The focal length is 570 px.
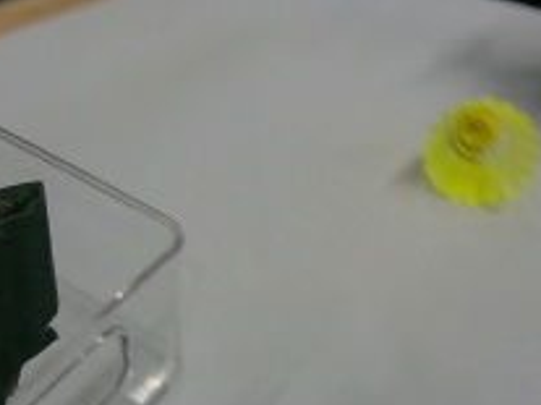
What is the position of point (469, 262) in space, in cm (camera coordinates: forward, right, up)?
(30.5, 10.7, -3.2)

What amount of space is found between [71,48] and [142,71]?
2.59 inches

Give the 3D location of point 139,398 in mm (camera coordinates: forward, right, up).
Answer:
(229, -52, -78)

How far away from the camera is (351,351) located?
257 millimetres

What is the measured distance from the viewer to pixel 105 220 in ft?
0.717

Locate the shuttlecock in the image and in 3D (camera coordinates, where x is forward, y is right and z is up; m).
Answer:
(482, 150), at (0.330, 0.124, 0.031)

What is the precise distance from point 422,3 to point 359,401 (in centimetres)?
46.0

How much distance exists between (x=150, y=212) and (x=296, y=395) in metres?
0.102

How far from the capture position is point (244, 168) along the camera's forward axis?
349 millimetres

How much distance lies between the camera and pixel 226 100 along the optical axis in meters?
0.406

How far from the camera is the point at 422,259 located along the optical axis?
0.303 meters

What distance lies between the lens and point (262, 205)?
326mm

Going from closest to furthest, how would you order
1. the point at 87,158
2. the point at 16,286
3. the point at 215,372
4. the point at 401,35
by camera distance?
the point at 16,286 → the point at 215,372 → the point at 87,158 → the point at 401,35

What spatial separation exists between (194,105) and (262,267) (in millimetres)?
156

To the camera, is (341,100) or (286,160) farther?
(341,100)

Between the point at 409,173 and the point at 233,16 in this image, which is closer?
the point at 409,173

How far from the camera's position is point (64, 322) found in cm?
25.5

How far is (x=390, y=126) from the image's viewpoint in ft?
1.309
